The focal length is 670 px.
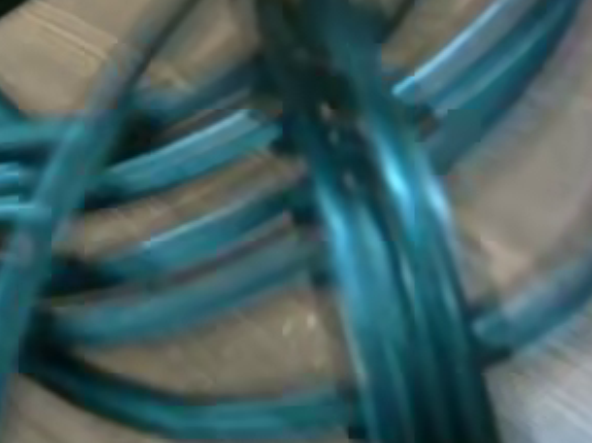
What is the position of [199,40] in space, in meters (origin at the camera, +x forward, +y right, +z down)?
(0.435, -0.063, -0.119)

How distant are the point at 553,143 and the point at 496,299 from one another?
0.300 feet

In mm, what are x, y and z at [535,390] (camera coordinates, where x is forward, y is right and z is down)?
(274, 86, 63)

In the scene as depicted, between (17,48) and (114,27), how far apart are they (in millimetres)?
76

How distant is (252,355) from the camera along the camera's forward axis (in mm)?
293

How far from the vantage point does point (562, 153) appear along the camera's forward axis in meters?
0.342

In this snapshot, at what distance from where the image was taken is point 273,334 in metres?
0.299

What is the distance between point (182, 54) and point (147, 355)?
21.4 centimetres

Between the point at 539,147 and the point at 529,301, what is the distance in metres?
0.085

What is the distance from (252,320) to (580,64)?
21.4 centimetres

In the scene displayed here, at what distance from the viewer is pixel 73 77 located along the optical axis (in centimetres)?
43.1

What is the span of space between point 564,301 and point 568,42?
160mm

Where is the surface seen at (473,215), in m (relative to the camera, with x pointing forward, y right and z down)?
(0.326, 0.077, -0.003)

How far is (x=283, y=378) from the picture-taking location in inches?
11.26

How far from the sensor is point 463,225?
323 millimetres

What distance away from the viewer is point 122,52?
1.447 ft

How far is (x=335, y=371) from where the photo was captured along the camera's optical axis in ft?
0.938

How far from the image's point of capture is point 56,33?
0.466m
